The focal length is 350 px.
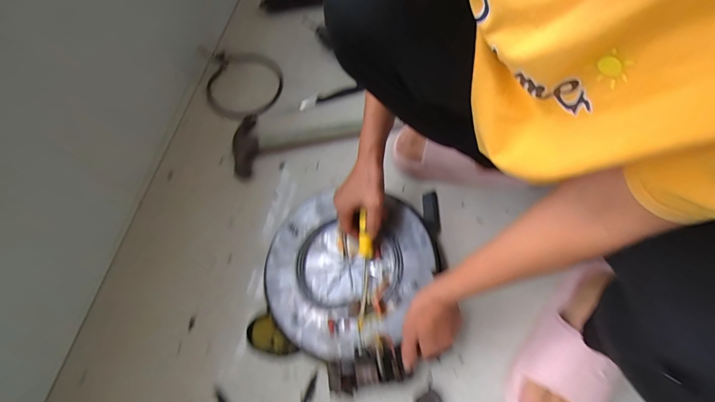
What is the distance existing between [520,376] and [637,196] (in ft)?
1.162

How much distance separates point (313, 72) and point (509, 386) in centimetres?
63.9

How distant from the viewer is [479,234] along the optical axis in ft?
1.939

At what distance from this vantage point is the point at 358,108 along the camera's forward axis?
66.5 cm

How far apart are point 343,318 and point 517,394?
258 mm

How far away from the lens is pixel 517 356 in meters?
0.516

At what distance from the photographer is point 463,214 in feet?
1.968

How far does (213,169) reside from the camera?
64.9 centimetres

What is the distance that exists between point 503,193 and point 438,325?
10.47 inches

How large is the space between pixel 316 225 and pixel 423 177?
0.675 ft

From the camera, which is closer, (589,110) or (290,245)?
(589,110)

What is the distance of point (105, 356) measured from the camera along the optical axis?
552mm

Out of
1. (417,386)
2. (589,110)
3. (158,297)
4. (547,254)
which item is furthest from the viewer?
(158,297)

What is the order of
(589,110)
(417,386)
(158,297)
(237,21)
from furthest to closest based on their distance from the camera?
(237,21)
(158,297)
(417,386)
(589,110)

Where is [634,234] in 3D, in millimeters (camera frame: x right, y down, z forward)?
(203, 25, 255)

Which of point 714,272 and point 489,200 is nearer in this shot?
point 714,272

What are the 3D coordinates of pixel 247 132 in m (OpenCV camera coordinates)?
(-0.209, -0.131, 0.661)

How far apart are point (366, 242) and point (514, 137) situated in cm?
26.9

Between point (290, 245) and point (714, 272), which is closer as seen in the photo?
point (714, 272)

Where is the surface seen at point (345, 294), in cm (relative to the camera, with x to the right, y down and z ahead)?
(-1.8, 13.9, 51.5)

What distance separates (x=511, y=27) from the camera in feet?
0.755

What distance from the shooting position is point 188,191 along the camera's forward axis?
624 mm

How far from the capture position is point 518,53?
231mm
